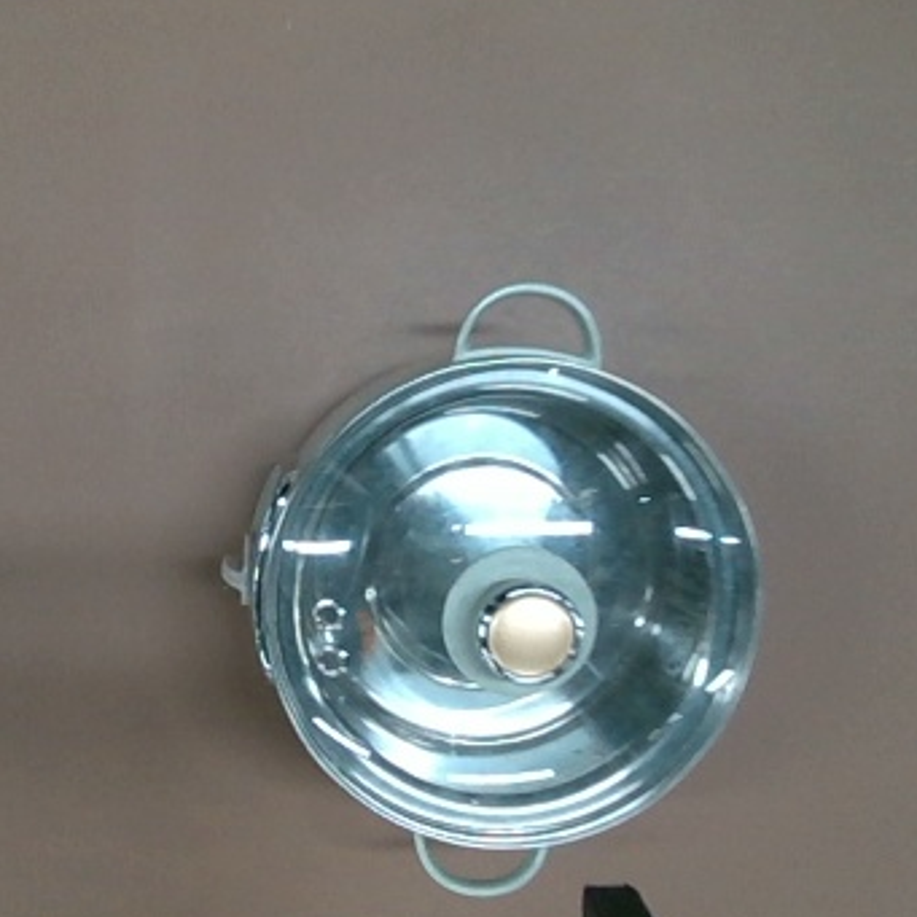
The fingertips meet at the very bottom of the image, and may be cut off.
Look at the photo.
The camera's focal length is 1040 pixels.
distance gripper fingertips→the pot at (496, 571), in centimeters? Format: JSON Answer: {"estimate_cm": 32.0}
